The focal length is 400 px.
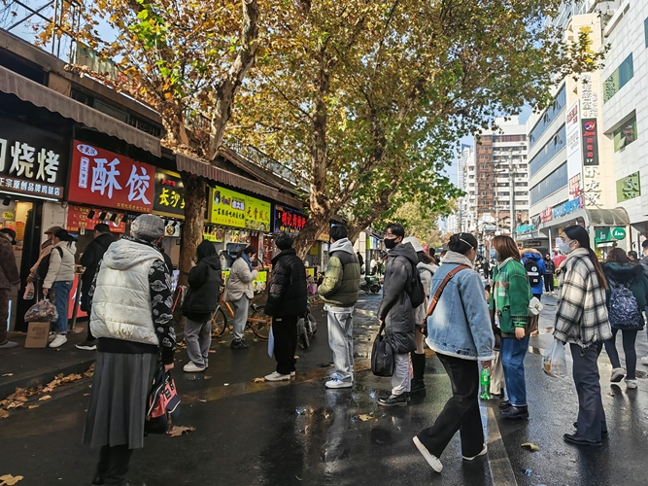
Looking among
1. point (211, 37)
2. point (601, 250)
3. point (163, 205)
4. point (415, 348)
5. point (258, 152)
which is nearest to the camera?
point (415, 348)

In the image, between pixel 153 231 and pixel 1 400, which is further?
pixel 1 400

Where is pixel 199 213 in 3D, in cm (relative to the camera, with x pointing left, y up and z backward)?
(257, 62, -845)

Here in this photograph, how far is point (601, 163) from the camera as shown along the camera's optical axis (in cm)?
2748

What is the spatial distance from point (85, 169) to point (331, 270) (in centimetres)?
583

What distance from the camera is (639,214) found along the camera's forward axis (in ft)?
74.3

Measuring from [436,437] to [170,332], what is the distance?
2083 mm

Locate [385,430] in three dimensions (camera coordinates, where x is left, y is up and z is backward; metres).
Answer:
(-0.59, -1.78, -3.75)

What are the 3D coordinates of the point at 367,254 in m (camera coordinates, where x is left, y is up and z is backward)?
(-3.49, -0.88, -31.25)

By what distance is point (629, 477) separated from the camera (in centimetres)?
283

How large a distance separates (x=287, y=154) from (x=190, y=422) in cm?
1158

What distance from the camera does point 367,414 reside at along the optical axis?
4.13 metres

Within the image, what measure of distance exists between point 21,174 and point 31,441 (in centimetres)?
498

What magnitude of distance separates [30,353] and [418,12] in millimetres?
10788

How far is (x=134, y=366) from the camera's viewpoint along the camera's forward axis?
2694 millimetres

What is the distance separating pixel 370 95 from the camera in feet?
35.1

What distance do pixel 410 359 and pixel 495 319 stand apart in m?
1.03

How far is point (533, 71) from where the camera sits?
11.1 m

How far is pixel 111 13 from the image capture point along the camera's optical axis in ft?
26.4

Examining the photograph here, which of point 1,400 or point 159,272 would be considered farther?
point 1,400

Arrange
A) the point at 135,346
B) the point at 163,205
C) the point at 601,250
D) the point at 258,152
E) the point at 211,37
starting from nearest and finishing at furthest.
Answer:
1. the point at 135,346
2. the point at 211,37
3. the point at 163,205
4. the point at 258,152
5. the point at 601,250

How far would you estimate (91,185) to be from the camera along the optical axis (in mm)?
8110

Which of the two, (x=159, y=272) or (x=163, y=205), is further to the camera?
(x=163, y=205)
